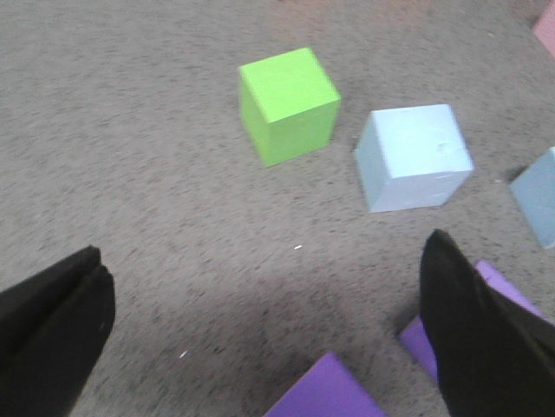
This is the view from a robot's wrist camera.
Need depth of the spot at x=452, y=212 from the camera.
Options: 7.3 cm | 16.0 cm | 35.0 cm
35.0 cm
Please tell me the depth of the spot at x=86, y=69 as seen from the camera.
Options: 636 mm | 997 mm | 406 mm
406 mm
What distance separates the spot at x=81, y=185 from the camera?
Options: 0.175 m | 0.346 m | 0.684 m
0.346 m
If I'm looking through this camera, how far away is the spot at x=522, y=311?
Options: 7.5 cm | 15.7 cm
7.5 cm
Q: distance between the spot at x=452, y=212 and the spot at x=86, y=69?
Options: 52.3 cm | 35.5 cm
35.5 cm
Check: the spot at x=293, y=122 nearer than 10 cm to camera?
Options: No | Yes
No
